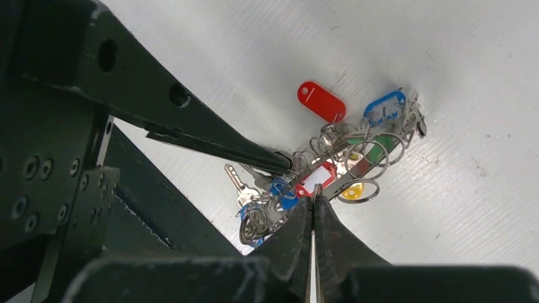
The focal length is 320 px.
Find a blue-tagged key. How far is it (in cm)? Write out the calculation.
Position in the image: (382, 109)
Edges: (367, 118), (405, 99)
Size in the image = sqrt((405 - 367)^2 + (118 - 99)^2) = 42 px
True size ≈ 3.6 cm
Distance from the camera = focal length * true size / size in the image = 320 * 3.6 / 42 = 27.4 cm
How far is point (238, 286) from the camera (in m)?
0.032
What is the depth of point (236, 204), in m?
0.331
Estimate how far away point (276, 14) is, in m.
0.283
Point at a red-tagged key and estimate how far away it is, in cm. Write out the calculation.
Position in the image: (319, 100)
Edges: (300, 86), (343, 118)
Size in the image = sqrt((343 - 300)^2 + (118 - 86)^2) = 54 px
True size ≈ 4.8 cm
Distance from the camera = focal length * true size / size in the image = 320 * 4.8 / 54 = 28.4 cm
